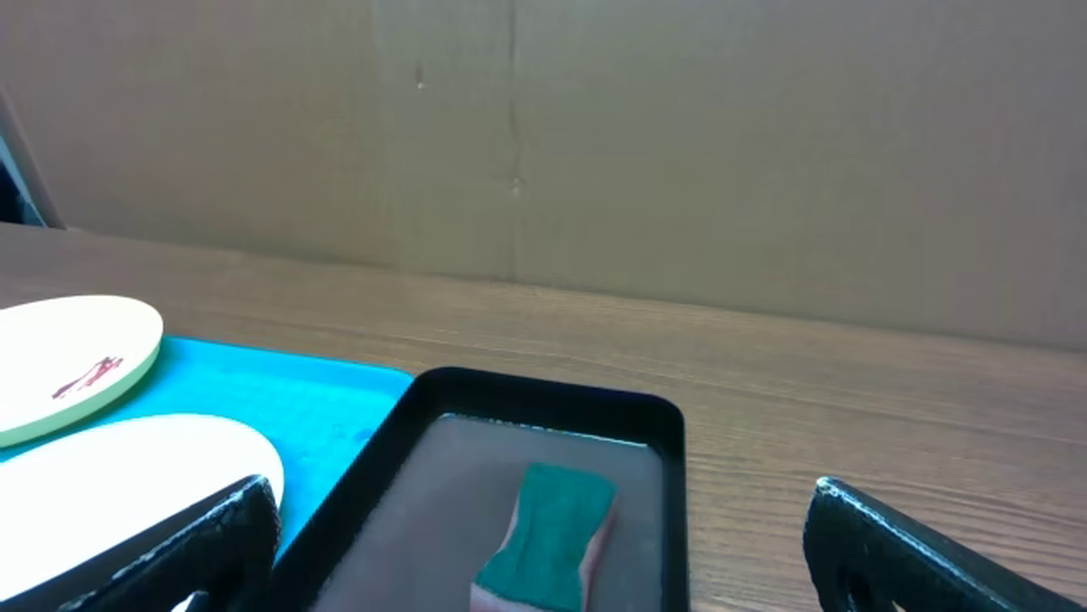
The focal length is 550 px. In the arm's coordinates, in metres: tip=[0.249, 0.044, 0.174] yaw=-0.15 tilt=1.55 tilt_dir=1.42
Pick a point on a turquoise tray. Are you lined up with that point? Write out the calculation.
Turquoise tray: at (315, 402)
Going straight down, the gripper lands: below the picture
Offset right in the picture ≈ -0.170 m
Offset up in the picture ≈ 0.280 m
Picture right, in the arm's axes = (cos(yaw), sin(yaw)) = (cos(-0.15), sin(-0.15)) = (0.989, -0.149)
Picture up, in the arm's axes = (-sin(yaw), cos(yaw)) = (0.149, 0.989)
Move = offset right × picture right + offset up × picture up = -0.170 × (0.989, -0.149) + 0.280 × (0.149, 0.989) = (-0.126, 0.302) m
New position = tip + move = (0.249, 0.044) + (-0.126, 0.302) = (0.123, 0.346) m
Length of the move = √((-0.126)² + 0.302²) = 0.327 m
Lined up (within 0.02 m)? 0.327 ≥ 0.02, so no
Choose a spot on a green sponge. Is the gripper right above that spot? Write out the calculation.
Green sponge: at (534, 575)
Going straight down, the gripper lands: below the picture
Offset right in the picture ≈ 0.002 m
Offset up in the picture ≈ 0.107 m
Picture right, in the arm's axes = (cos(yaw), sin(yaw)) = (cos(-0.15), sin(-0.15)) = (0.989, -0.149)
Picture up, in the arm's axes = (-sin(yaw), cos(yaw)) = (0.149, 0.989)
Move = offset right × picture right + offset up × picture up = 0.002 × (0.989, -0.149) + 0.107 × (0.149, 0.989) = (0.018, 0.106) m
New position = tip + move = (0.249, 0.044) + (0.018, 0.106) = (0.267, 0.150) m
Length of the move = √(0.018² + 0.106²) = 0.108 m
Lined up (within 0.02 m)? 0.108 ≥ 0.02, so no
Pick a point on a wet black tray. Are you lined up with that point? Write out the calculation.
Wet black tray: at (478, 398)
Going straight down, the gripper lands: below the picture
Offset right in the picture ≈ -0.041 m
Offset up in the picture ≈ 0.265 m
Picture right, in the arm's axes = (cos(yaw), sin(yaw)) = (cos(-0.15), sin(-0.15)) = (0.989, -0.149)
Picture up, in the arm's axes = (-sin(yaw), cos(yaw)) = (0.149, 0.989)
Move = offset right × picture right + offset up × picture up = -0.041 × (0.989, -0.149) + 0.265 × (0.149, 0.989) = (-0.001, 0.268) m
New position = tip + move = (0.249, 0.044) + (-0.001, 0.268) = (0.248, 0.312) m
Length of the move = √((-0.001)² + 0.268²) = 0.268 m
Lined up (within 0.02 m)? 0.268 ≥ 0.02, so no
